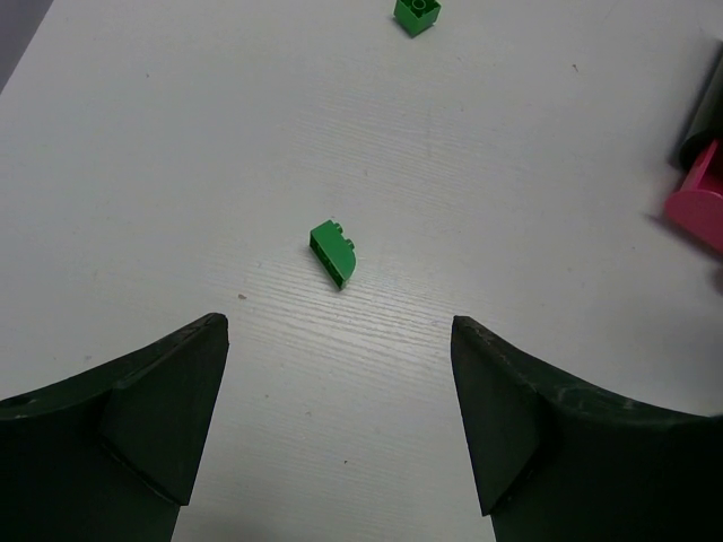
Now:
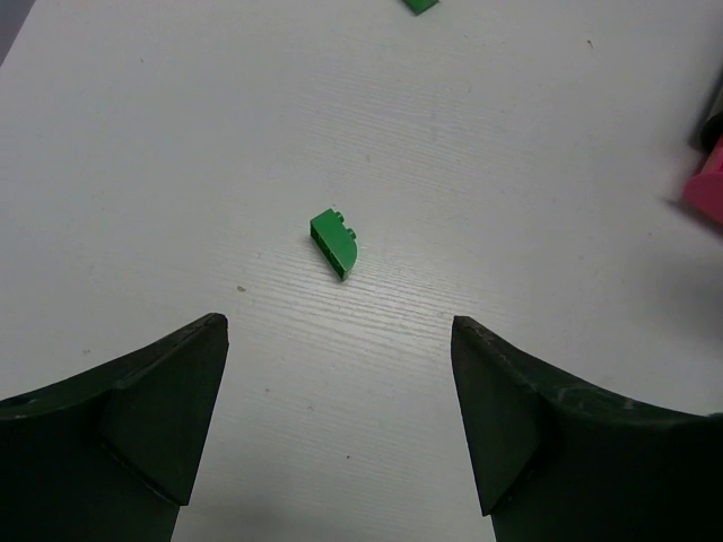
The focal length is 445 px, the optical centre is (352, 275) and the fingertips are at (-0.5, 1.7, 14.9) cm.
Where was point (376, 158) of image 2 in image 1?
[373, 172]
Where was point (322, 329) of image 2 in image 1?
[320, 336]
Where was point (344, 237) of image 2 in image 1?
[343, 247]
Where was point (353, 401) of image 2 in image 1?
[350, 407]
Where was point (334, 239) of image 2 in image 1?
[334, 250]
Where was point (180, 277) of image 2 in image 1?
[181, 284]
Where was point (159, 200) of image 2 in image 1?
[161, 209]
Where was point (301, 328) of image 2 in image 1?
[299, 335]
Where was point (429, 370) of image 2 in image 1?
[425, 377]
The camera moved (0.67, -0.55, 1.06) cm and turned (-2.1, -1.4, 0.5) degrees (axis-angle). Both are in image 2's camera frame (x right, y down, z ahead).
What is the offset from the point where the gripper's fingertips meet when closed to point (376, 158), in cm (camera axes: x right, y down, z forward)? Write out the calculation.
Same point in image 1: (373, 172)
Lens distortion: small
Corrected for the turn = (373, 172) rotated by (2.1, 1.4, -0.5) degrees = (383, 154)
Parallax in x = 383 - 376 = 7 px, too small to triangulate
Estimated depth ~ 38.1 cm
Right of the camera = (x - centre x) * depth / focal length = (376 - 352) * 38.1 / 445 = 2.1 cm
Down from the camera = (y - centre y) * depth / focal length = (158 - 275) * 38.1 / 445 = -10.0 cm
Offset = (right, down, depth) - fingertips = (2.1, -10.0, 38.1) - (-0.5, 1.7, 14.9) = (2.6, -11.7, 23.2) cm
If I closed now, would that point be between the fingertips? no
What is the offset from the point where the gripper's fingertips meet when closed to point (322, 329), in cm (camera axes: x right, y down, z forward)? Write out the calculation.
Same point in image 1: (320, 336)
Lens distortion: small
Corrected for the turn = (320, 336) rotated by (2.1, 1.4, -0.5) degrees = (331, 320)
Parallax in x = 331 - 322 = 9 px, too small to triangulate
Estimated depth ~ 34.2 cm
Right of the camera = (x - centre x) * depth / focal length = (322 - 352) * 34.2 / 445 = -2.3 cm
Down from the camera = (y - centre y) * depth / focal length = (329 - 275) * 34.2 / 445 = 4.2 cm
Offset = (right, down, depth) - fingertips = (-2.3, 4.2, 34.2) - (-0.5, 1.7, 14.9) = (-1.8, 2.5, 19.3) cm
If I closed now, would that point be between the fingertips? no
